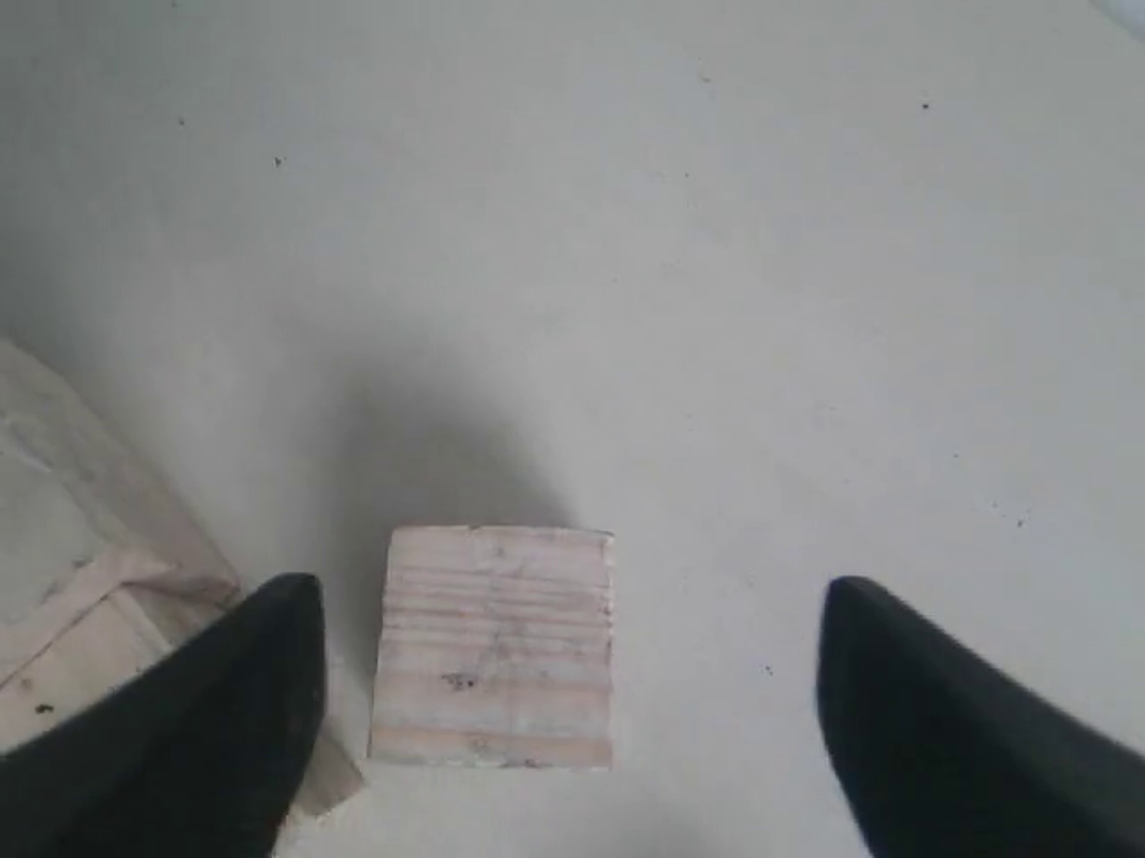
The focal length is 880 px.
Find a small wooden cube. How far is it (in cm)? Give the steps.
Pixel: (494, 653)
Opposite edges: (491, 528), (491, 765)
Apparent span = 765 - 528 = 237 px
Physical span ~ 4.8 cm
Distance = focal length * physical span / apparent span = 880 * 4.8 / 237 = 17.8 cm
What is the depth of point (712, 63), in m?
0.30
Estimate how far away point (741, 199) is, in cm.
28.1
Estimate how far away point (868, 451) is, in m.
0.26
